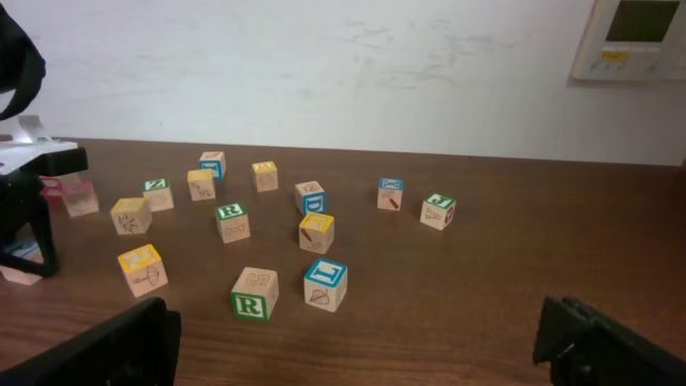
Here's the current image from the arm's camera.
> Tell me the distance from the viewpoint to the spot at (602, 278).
about 0.356 meters
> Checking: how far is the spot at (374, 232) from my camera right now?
about 0.415 meters
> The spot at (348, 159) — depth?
about 0.597 meters
